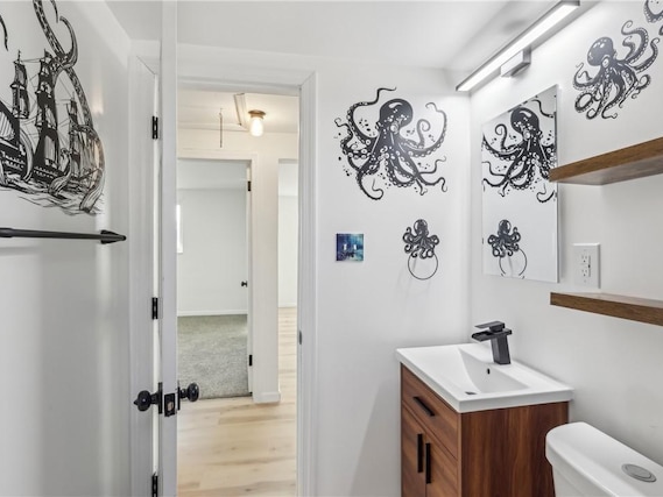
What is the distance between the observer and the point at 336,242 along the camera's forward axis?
5.89 feet

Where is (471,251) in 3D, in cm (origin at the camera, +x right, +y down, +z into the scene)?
(74, 2, 192)

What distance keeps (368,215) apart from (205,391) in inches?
101

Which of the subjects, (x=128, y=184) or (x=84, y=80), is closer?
(x=84, y=80)

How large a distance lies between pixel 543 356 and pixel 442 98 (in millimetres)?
1331

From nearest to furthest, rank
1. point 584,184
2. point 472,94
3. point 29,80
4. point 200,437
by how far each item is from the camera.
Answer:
point 29,80 → point 584,184 → point 472,94 → point 200,437

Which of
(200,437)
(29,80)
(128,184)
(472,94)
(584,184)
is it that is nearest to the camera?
(29,80)

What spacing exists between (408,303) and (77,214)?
1.46m

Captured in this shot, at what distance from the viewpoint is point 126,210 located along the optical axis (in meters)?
1.60

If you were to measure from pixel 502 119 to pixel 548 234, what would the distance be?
1.92 ft

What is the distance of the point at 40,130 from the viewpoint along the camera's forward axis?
92cm

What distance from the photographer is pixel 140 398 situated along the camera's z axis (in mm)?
1051

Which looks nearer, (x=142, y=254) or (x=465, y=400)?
(x=465, y=400)

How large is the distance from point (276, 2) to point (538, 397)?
1721 millimetres

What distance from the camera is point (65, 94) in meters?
1.06

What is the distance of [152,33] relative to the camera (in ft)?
5.06

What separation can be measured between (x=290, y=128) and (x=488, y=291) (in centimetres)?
209

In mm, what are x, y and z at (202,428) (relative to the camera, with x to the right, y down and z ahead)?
(-973, 1360, 2721)

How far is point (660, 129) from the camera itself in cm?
101

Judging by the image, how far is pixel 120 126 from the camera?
60.7 inches

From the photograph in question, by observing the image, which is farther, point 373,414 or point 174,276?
point 373,414

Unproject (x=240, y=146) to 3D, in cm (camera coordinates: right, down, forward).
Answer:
(-78, -88, 309)

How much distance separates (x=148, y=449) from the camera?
1.61m
